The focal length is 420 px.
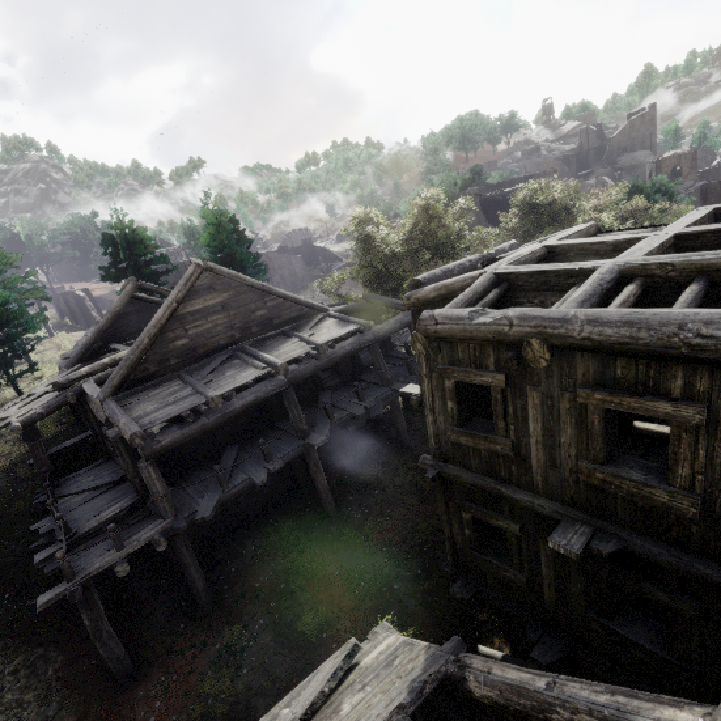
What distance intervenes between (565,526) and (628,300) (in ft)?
11.1

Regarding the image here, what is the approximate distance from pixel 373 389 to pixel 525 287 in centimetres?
950

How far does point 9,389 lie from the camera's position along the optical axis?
30.9 meters

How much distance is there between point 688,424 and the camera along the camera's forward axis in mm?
4551

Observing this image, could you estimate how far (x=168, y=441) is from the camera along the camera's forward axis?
11.3 meters

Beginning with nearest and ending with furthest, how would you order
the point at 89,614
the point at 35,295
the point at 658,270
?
the point at 658,270 → the point at 89,614 → the point at 35,295

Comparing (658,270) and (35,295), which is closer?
(658,270)

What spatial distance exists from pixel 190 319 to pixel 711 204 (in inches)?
564

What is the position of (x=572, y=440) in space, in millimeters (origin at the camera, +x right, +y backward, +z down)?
(2943, -5760, 1115)

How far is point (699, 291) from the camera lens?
550cm

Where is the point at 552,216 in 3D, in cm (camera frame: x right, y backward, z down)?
(1076, -2357, -802)

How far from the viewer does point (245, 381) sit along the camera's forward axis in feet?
42.0

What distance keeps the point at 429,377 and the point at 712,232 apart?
5407mm

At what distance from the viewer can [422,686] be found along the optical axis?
15.6 feet

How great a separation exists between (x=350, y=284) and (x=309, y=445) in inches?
1842

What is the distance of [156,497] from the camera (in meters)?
11.0

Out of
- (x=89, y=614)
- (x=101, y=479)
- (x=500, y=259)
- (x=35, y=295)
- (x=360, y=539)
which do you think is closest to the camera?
(x=500, y=259)

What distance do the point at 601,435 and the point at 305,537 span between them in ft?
36.6

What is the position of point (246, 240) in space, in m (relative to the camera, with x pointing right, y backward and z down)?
(-8.91, -33.13, -9.38)

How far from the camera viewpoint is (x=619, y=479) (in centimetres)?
532

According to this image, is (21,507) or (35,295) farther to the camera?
(35,295)

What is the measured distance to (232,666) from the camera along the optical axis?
10.5m

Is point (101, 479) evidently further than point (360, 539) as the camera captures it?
Yes
